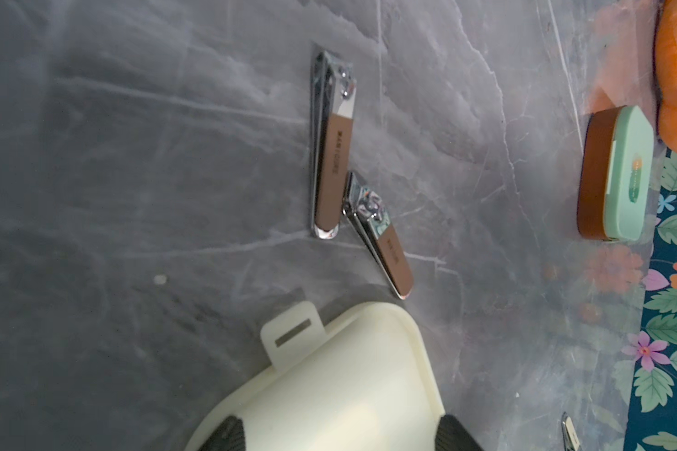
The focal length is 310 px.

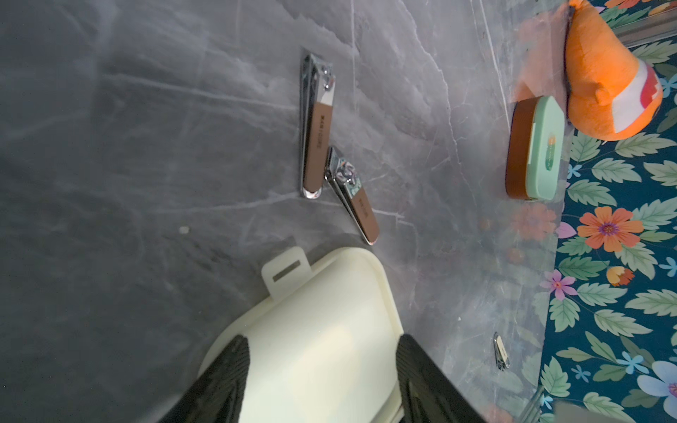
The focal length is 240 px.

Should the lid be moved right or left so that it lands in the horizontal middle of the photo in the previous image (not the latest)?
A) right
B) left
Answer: B
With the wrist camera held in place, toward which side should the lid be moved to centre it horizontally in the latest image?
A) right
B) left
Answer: B
